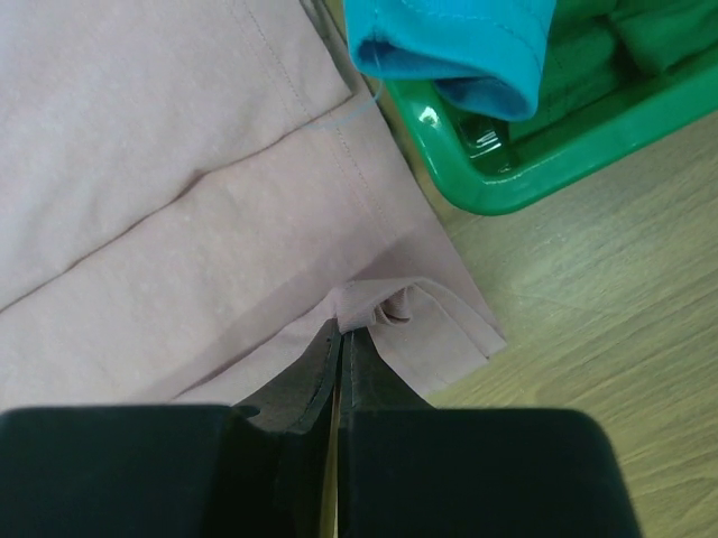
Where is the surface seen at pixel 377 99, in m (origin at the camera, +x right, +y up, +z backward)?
(0.007, 0.071, -0.182)

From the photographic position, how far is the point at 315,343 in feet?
0.385

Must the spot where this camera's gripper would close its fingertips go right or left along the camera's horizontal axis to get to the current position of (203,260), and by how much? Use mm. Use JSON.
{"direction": "left", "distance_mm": 68}

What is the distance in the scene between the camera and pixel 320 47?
180 millimetres

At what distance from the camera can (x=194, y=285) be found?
20.9cm

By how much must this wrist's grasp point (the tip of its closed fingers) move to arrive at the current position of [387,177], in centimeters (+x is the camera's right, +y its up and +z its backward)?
(1.6, 5.9, -3.9)

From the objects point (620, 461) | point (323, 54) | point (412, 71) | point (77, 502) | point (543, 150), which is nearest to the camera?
point (77, 502)

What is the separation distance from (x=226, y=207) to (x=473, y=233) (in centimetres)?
11.0

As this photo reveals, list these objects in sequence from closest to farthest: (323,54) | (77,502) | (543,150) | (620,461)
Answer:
(77,502) < (543,150) < (323,54) < (620,461)

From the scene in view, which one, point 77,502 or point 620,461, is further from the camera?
point 620,461

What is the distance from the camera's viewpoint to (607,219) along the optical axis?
18.3 centimetres

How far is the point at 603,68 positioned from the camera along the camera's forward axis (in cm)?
15.5

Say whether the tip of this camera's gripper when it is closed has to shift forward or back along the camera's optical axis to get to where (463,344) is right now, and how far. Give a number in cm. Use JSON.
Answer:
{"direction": "forward", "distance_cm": 4.9}

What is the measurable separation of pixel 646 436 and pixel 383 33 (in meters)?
0.212

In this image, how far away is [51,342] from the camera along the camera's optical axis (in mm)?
224

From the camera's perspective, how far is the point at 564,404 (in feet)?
0.665

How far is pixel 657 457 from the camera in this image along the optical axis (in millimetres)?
204

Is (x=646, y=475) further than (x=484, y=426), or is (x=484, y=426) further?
(x=646, y=475)

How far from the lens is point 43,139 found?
20.1 centimetres

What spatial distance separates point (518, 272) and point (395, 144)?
0.251 feet

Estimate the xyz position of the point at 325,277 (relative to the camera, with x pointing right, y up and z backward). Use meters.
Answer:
(-0.016, -0.002, -0.201)

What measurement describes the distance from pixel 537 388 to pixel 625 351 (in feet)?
0.135

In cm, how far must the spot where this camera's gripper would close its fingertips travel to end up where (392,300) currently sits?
3.4

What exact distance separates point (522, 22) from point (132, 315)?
0.204 metres

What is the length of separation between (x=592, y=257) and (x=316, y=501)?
166 millimetres

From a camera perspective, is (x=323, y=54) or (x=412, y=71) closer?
(x=412, y=71)

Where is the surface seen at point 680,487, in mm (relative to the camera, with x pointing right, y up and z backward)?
(150, -101, -206)
